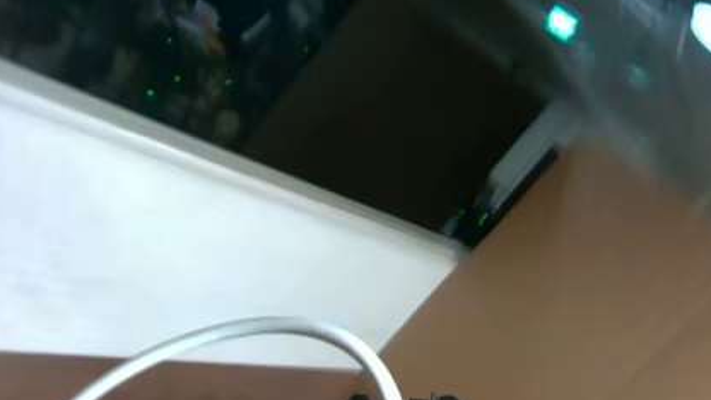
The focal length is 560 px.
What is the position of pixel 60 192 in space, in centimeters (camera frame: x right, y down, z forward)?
(-35.1, -0.8, 69.8)

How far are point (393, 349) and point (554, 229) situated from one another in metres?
0.467

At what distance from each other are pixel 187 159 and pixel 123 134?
0.088 m

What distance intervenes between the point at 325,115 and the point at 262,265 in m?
0.640

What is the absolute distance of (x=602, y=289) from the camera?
3.307ft

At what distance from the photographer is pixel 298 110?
59.97 inches

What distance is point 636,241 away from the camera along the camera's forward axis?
99.0cm

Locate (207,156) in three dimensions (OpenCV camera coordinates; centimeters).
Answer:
(-20.0, -5.9, 78.4)

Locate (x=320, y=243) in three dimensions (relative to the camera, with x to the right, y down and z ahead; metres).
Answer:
(-0.059, 0.077, 0.984)

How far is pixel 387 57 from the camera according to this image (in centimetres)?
145.3

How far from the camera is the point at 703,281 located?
2.947ft

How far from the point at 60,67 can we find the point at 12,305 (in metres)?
0.785

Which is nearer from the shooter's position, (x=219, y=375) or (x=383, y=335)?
(x=219, y=375)

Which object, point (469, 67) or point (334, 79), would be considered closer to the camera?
point (469, 67)

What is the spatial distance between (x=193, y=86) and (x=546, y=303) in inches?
40.55

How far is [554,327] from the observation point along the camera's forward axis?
1051mm

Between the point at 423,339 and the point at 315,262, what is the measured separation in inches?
15.07

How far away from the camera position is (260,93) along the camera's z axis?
1548 mm

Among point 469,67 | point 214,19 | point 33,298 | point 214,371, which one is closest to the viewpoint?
point 33,298

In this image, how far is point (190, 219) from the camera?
0.816m

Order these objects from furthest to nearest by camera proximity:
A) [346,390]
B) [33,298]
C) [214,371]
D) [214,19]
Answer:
[214,19] > [346,390] > [214,371] > [33,298]

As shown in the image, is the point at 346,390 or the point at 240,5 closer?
the point at 346,390

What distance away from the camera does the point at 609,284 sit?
100.3cm
